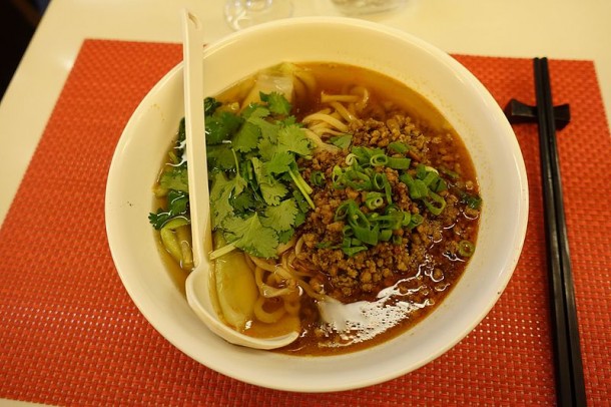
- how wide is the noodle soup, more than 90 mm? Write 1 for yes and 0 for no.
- 1
